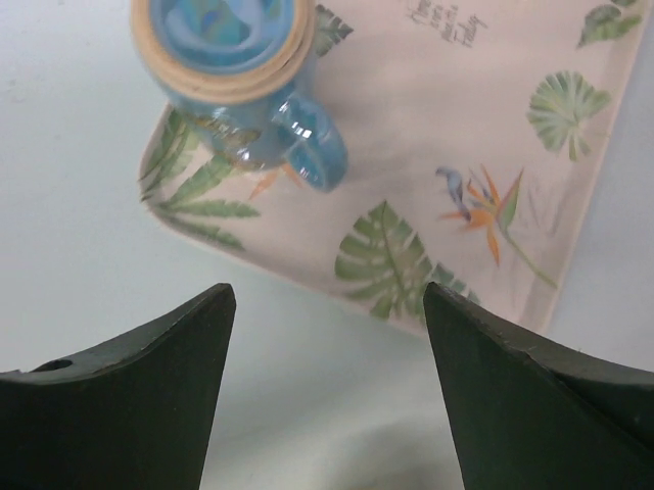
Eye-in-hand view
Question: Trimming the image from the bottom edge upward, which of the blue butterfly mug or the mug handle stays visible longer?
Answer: the blue butterfly mug

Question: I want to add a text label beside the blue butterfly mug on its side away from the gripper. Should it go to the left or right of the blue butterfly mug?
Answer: left

